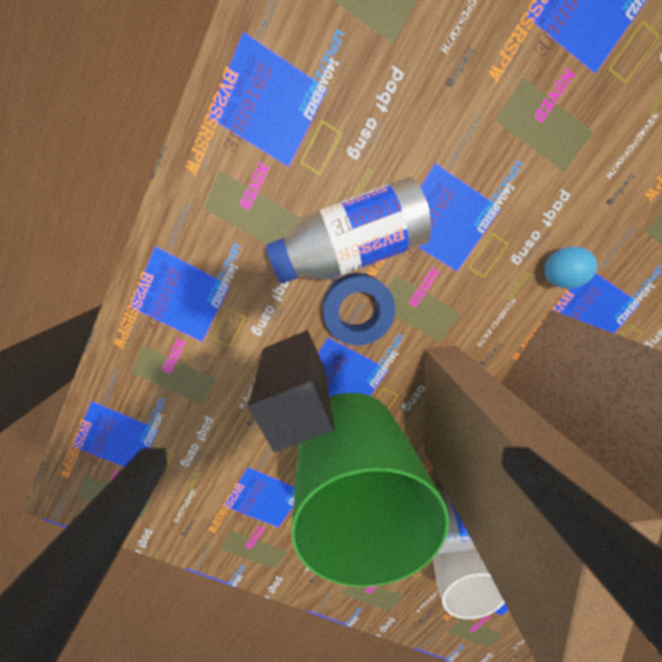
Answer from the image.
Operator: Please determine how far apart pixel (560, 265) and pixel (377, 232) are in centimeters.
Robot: 14.6
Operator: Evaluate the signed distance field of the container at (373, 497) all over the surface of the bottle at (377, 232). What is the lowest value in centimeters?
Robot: 10.6
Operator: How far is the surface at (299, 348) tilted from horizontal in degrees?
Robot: 90
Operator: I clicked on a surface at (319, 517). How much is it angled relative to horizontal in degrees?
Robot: 87
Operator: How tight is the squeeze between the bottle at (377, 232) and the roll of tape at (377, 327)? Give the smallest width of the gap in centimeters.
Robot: 0.6
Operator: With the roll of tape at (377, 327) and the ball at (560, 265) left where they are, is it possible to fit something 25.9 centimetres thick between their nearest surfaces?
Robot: No.
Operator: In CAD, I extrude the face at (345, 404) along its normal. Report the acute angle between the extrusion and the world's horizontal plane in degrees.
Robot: 5
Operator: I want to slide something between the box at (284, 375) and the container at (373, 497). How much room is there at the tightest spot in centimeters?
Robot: 2.4
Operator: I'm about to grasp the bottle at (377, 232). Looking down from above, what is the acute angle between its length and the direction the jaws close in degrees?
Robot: 21
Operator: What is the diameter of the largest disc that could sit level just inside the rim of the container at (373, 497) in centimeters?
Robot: 9.9
